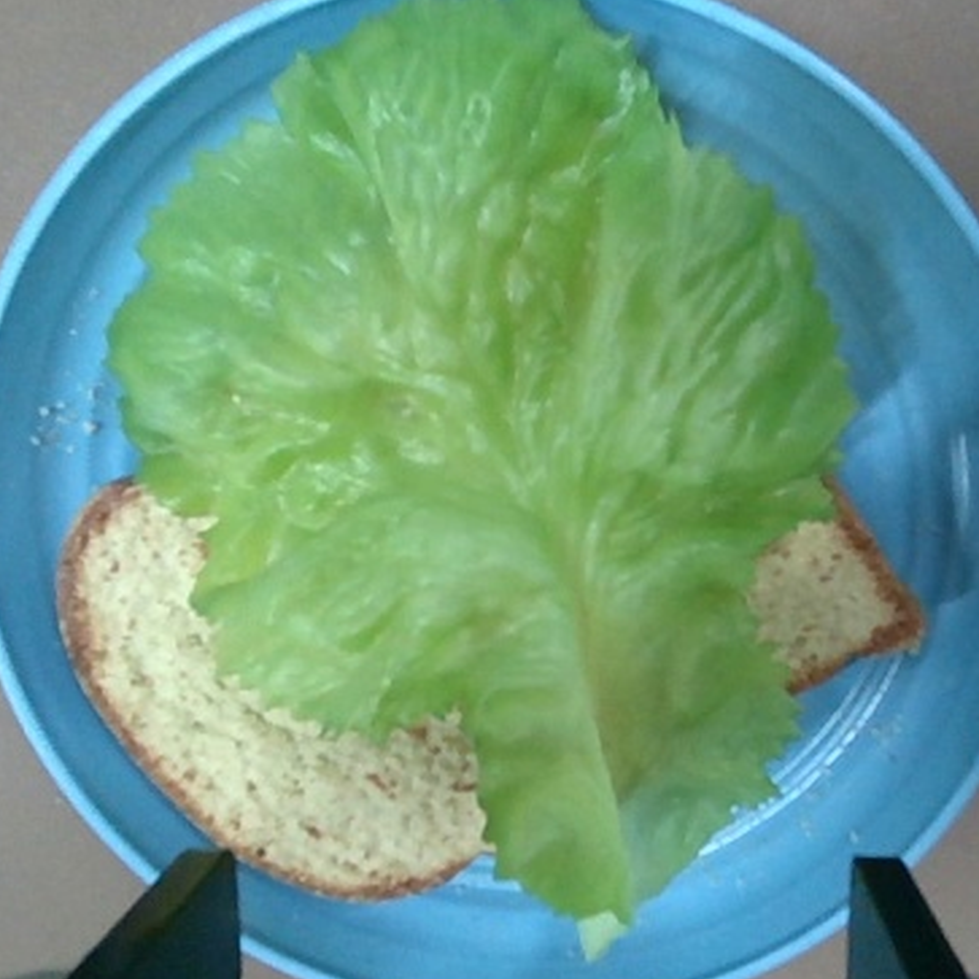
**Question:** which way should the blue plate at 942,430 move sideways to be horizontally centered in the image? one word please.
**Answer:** left

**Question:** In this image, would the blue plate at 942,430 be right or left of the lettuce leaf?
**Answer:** right

